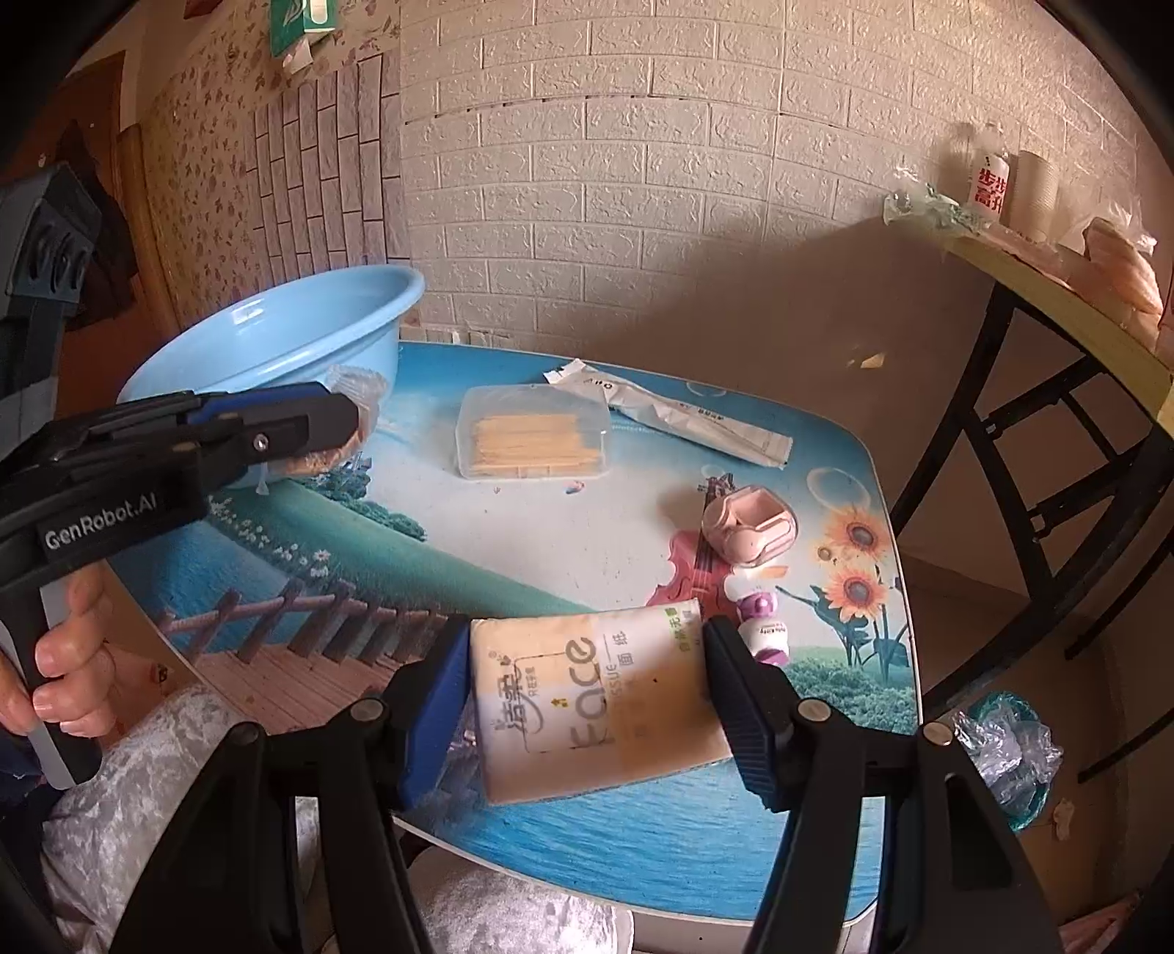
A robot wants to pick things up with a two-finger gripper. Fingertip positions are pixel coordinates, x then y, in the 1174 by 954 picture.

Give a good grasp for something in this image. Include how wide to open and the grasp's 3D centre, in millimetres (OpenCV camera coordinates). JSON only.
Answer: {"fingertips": [[689, 510], [801, 568]], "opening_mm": 69, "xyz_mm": [82, 18, 225]}

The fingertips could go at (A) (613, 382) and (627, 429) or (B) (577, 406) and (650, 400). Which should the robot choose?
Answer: A

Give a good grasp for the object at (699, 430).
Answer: [[599, 368], [610, 425]]

